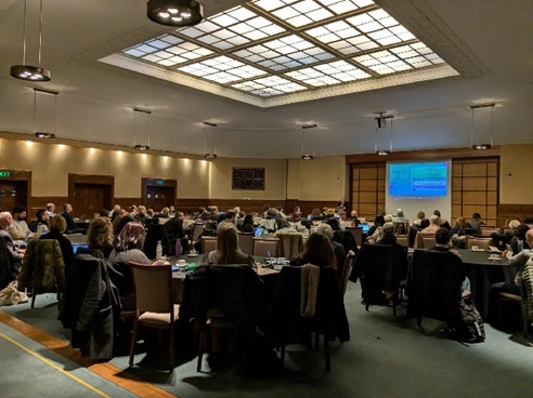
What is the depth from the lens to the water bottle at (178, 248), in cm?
534.4
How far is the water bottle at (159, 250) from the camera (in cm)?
788.7
